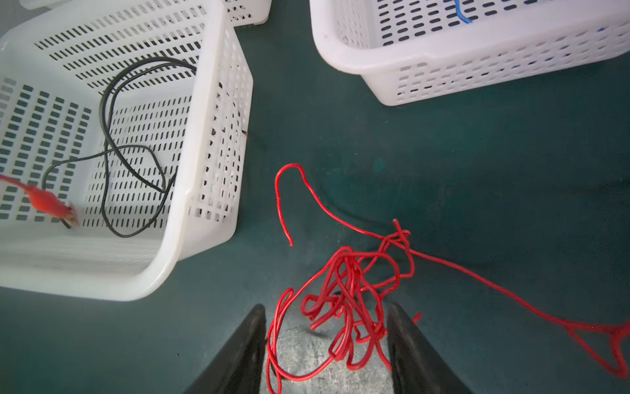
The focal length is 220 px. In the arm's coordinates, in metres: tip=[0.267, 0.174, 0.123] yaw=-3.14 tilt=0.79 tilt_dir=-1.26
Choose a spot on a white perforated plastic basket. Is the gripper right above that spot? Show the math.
White perforated plastic basket: pixel (180, 112)
Where the gripper would land: (359, 286)
Error right in the image ≈ -0.233 m
Error up in the image ≈ 0.201 m
Image right, in the arm's axes = (cos(yaw), sin(yaw)) = (cos(-3.14), sin(-3.14)) = (-1.000, -0.002)
Image up, in the arm's axes = (-sin(yaw), cos(yaw)) = (0.002, -1.000)
Move = error right × image right + error up × image up = -0.233 × (-1.000, -0.002) + 0.201 × (0.002, -1.000) = (0.233, -0.201) m
Goal = tip + move = (0.267, 0.174) + (0.233, -0.201) = (0.500, -0.027) m
Distance to move = √(0.233² + (-0.201)²) = 0.308 m
Lined up (within 0.02 m)? 0.308 ≥ 0.02, so no
